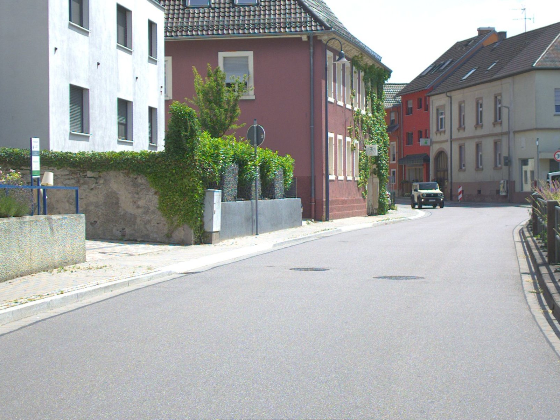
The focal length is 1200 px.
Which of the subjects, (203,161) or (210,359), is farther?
(203,161)

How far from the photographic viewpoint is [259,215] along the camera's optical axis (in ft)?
109

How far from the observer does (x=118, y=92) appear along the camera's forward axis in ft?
115

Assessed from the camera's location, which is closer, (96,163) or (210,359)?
(210,359)

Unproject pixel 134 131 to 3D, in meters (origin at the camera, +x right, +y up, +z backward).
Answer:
(-4.56, 2.44, -37.62)

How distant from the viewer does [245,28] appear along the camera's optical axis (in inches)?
1833

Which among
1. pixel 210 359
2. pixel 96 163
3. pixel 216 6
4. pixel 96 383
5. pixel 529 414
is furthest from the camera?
pixel 216 6

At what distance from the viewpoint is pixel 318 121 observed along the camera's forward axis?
46768mm

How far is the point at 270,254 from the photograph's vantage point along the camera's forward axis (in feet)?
79.9

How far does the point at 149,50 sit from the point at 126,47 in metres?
2.68

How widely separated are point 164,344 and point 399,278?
808 centimetres

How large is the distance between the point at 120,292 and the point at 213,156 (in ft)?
39.8

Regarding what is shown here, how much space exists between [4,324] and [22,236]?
447 centimetres

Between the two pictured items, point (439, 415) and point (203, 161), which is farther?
point (203, 161)

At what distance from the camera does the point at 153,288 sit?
16.5 metres

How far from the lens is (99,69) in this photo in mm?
33168

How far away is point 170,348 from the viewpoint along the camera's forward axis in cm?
1085

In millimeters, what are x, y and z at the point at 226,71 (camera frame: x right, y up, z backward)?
(-1799, 4675, -40617)

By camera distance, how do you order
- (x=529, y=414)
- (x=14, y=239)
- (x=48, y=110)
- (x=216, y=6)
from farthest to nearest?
(x=216, y=6) > (x=48, y=110) > (x=14, y=239) > (x=529, y=414)

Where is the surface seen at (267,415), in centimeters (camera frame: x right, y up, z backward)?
(-8, -133, -781)

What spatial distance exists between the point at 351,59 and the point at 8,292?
107ft

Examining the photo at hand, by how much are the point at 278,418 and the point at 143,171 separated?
800 inches

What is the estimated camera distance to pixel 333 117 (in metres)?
46.8
